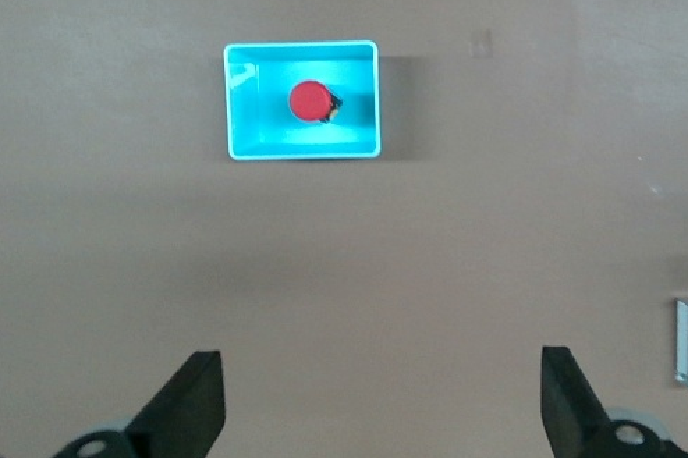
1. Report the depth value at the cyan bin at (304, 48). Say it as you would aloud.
five hundred thirty millimetres
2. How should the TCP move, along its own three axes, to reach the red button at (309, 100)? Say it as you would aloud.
ninety-two millimetres left / eighty-five millimetres up / three hundred forty-eight millimetres forward
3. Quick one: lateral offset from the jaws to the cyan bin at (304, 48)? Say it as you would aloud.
one hundred three millimetres left
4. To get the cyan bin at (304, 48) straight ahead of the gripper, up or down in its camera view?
up
